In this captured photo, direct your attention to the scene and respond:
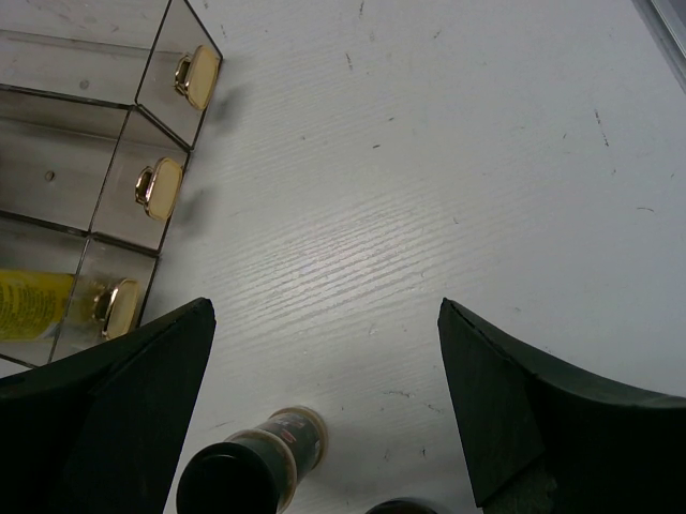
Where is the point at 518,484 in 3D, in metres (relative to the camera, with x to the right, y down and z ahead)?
(0.036, 0.045, 0.085)

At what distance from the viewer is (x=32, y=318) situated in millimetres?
224

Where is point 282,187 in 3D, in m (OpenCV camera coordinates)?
(-0.042, -0.052, 0.288)

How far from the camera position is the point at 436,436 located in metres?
0.246

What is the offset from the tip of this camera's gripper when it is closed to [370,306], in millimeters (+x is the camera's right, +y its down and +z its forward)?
(23, 11, 115)

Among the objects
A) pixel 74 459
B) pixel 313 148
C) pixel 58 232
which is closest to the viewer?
pixel 74 459

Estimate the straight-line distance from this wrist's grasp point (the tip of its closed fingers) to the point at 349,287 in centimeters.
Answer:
12.0

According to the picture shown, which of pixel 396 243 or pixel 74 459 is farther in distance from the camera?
pixel 396 243

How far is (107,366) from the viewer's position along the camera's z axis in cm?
8.4

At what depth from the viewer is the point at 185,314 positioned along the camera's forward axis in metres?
0.124

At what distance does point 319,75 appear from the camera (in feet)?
0.975

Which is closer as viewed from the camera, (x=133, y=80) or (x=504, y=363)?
(x=504, y=363)

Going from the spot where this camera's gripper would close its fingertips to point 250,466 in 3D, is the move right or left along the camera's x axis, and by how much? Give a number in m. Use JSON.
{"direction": "left", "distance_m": 0.029}

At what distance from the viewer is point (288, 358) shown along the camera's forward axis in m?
0.267

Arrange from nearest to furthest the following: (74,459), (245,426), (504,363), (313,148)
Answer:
1. (74,459)
2. (504,363)
3. (245,426)
4. (313,148)

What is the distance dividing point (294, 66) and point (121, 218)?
160 millimetres

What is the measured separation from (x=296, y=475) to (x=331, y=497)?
0.077 meters

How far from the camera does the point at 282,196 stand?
0.286 metres

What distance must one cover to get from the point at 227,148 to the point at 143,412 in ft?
0.779

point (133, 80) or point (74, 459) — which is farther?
point (133, 80)

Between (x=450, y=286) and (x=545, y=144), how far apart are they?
109 mm

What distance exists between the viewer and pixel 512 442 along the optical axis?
87 mm

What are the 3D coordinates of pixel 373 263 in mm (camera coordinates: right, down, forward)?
(19, 0, 269)

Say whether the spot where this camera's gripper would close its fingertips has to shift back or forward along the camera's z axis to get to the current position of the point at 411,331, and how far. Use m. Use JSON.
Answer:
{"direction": "forward", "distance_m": 0.109}

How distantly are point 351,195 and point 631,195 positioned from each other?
171 millimetres

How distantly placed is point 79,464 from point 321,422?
19.3cm

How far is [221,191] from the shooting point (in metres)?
0.294
